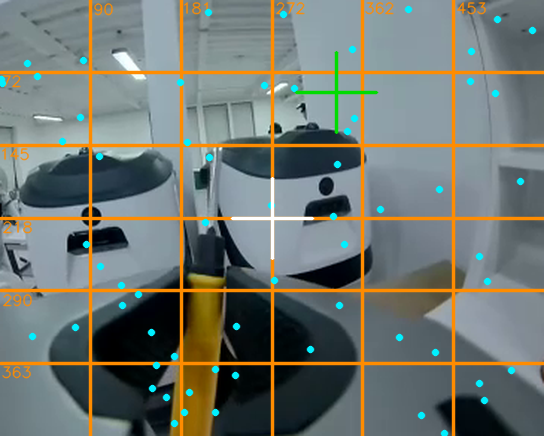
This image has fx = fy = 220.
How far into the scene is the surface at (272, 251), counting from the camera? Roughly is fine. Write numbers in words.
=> six hundred ninety-three millimetres
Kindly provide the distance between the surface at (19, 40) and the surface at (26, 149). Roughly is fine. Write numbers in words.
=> four thousand seven hundred fifty-eight millimetres
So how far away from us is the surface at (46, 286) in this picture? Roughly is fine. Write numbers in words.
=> four hundred sixty-seven millimetres
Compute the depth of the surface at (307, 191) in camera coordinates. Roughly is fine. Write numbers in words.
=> six hundred sixty-five millimetres
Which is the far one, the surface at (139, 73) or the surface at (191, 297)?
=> the surface at (139, 73)
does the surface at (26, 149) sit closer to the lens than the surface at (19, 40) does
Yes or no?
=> no
